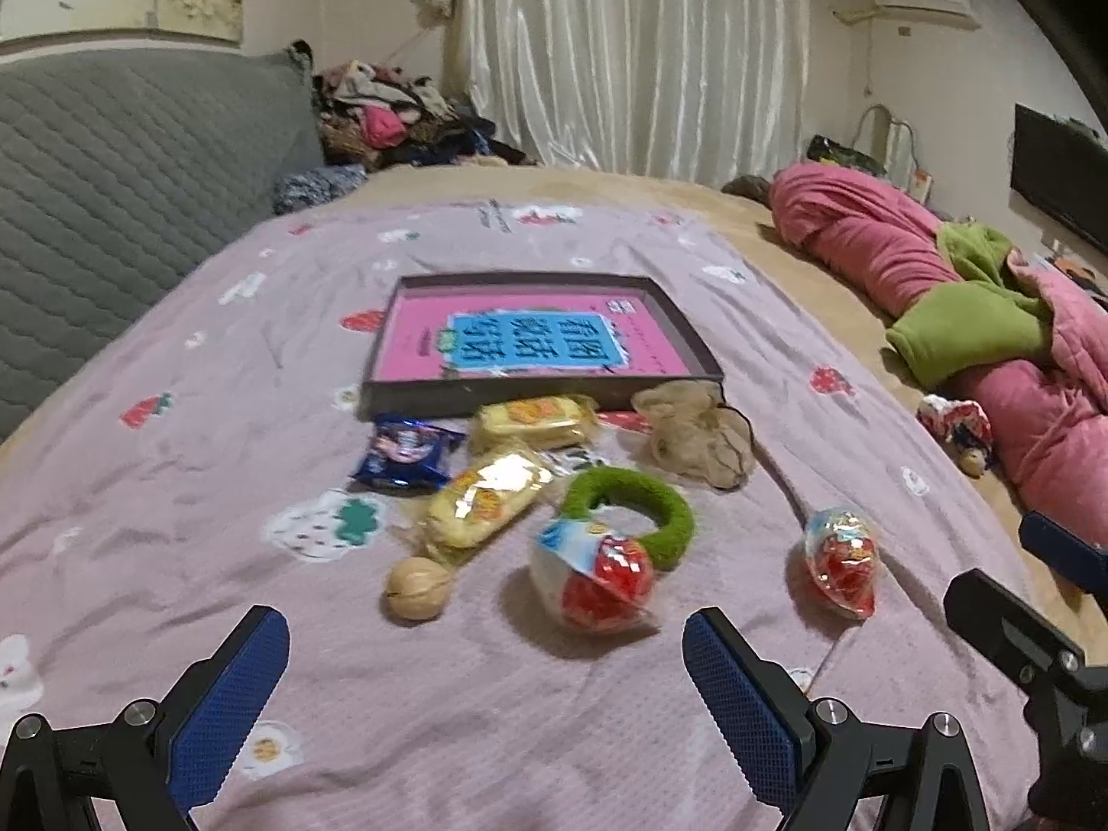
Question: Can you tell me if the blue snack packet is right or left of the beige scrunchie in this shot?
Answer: left

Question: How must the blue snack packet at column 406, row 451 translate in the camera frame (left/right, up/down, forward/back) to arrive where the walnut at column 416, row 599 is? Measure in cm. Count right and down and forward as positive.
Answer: 1.8, 7.8, -7.7

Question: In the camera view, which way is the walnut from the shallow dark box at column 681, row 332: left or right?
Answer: left

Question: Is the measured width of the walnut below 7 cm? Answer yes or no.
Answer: Yes

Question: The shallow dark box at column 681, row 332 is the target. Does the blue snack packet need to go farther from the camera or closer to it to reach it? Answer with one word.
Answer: farther

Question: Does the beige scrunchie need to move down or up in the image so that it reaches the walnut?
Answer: down

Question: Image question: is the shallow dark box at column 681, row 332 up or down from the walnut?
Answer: up

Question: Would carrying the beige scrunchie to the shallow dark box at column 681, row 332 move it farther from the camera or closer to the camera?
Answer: farther

